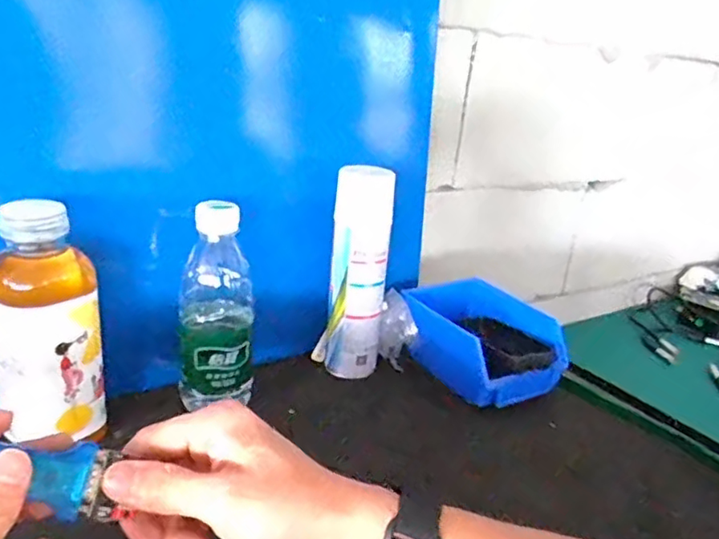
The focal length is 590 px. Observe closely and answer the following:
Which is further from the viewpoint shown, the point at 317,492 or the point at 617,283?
the point at 617,283

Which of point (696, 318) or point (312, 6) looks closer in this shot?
point (312, 6)

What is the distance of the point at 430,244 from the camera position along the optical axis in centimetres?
91.4

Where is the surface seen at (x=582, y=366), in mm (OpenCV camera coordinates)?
(344, 149, 912)

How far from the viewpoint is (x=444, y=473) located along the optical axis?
2.199 ft

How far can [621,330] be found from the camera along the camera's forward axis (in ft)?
3.371

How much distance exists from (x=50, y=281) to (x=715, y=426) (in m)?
0.929

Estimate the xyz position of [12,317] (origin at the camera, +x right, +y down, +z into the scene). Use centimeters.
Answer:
(-22.7, 3.1, 38.7)

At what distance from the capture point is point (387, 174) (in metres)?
0.527

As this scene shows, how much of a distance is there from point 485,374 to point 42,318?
34.6cm

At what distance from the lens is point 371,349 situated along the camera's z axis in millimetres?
573

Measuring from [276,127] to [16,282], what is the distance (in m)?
0.567

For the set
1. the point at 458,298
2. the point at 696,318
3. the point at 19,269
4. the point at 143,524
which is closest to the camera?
the point at 143,524

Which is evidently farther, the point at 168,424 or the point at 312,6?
the point at 312,6

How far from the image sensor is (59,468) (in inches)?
10.88

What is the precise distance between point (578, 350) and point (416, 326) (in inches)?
18.75

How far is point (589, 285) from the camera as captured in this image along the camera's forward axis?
40.89 inches

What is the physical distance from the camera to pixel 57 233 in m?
0.395

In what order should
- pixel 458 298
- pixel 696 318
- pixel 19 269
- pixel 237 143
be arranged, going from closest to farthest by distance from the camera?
pixel 19 269 < pixel 458 298 < pixel 237 143 < pixel 696 318

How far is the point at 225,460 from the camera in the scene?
0.300m

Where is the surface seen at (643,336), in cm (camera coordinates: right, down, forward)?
(48.6, 11.5, 101.2)

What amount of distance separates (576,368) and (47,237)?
2.514 feet

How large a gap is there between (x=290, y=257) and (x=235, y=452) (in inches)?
26.17
